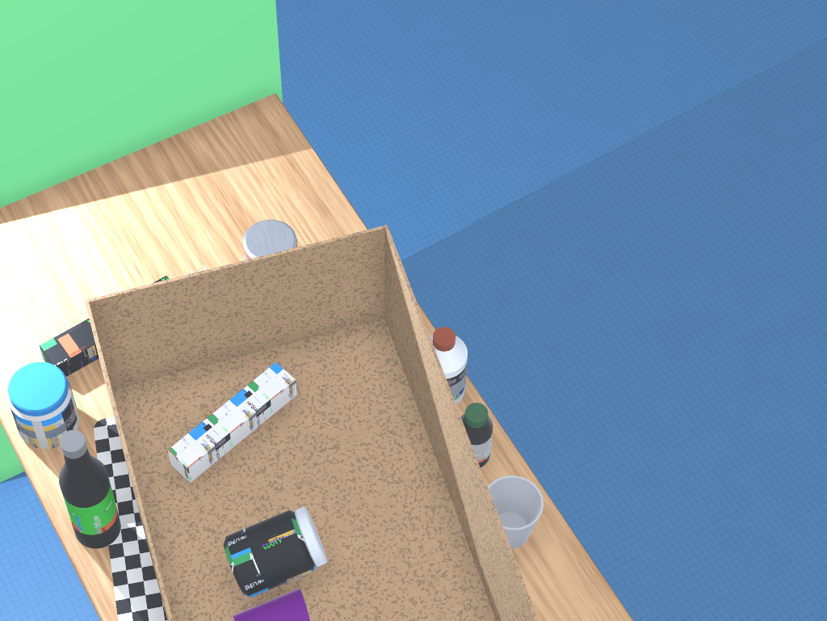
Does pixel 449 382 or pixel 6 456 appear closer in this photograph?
pixel 449 382

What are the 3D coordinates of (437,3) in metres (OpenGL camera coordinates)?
(0.051, 0.653, -3.831)

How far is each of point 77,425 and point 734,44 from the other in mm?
1910

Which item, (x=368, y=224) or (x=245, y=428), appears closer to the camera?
(x=245, y=428)

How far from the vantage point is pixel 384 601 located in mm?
2286

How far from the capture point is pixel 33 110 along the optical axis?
2.498 meters

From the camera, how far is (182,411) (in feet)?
7.984

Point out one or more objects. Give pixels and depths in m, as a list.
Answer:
- cup [517,507]: 2.346 m
- box [232,422]: 2.378 m

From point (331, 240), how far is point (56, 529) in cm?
51.8

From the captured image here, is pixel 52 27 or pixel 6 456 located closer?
pixel 52 27

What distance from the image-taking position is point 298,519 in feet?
7.359

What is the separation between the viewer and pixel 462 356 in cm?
237.5

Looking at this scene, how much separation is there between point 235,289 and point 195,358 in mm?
154

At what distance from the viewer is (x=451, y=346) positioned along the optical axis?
2.350 meters

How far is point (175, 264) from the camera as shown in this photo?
2.570m

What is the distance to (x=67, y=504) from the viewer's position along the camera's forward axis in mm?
2238

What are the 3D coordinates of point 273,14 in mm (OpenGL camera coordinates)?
(-203, 429, -2605)

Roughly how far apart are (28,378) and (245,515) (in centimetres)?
33.5
